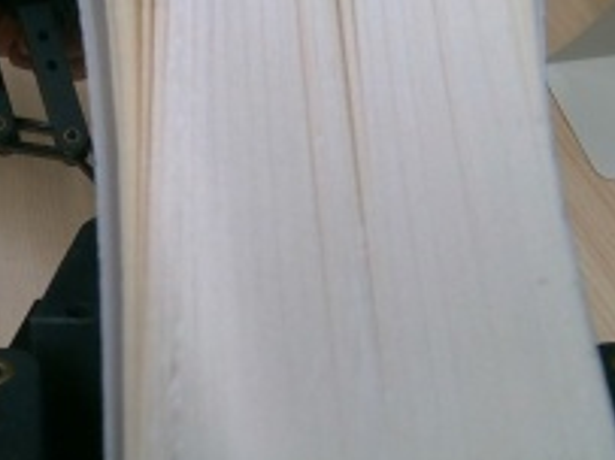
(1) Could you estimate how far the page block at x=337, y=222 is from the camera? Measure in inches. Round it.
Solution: I'd say 3 in.
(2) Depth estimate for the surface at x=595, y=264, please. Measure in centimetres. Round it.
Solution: Its depth is about 34 cm.
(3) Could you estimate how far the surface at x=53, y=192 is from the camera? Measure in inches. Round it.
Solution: Estimated at 13 in.
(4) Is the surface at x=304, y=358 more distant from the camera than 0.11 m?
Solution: No.
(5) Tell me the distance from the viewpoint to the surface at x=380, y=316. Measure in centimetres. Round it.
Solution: 6 cm, roughly.
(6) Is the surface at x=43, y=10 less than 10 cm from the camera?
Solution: No.
